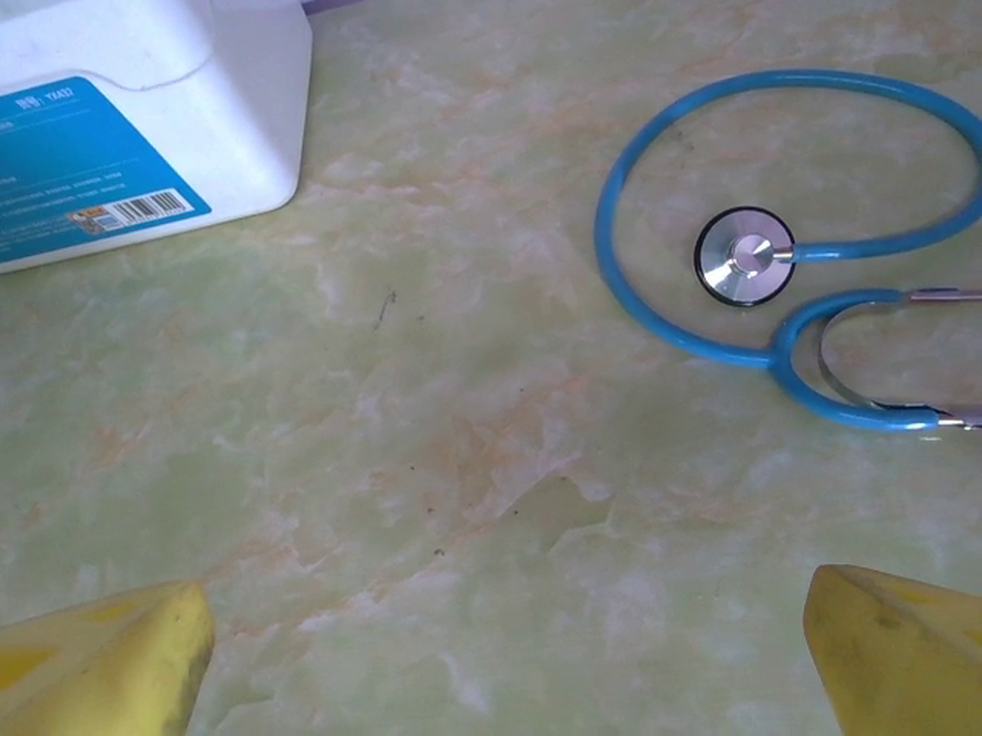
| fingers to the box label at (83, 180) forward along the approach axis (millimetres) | 273 |
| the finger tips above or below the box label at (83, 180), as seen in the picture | below |
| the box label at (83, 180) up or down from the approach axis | up |
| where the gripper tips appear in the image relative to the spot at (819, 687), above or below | above |
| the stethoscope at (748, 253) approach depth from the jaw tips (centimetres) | 19.6 |
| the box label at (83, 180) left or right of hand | left |
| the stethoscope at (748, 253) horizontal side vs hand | right |
